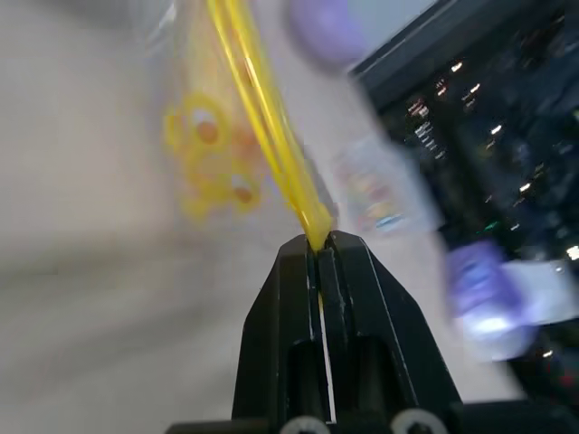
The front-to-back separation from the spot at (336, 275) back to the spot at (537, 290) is 305 mm.
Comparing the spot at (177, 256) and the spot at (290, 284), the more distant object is the spot at (177, 256).
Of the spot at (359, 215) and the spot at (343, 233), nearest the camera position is the spot at (343, 233).
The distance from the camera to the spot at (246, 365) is 63 mm.
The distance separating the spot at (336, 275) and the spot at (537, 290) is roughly 406 mm.
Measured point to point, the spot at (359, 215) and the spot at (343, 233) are 264 mm apart.
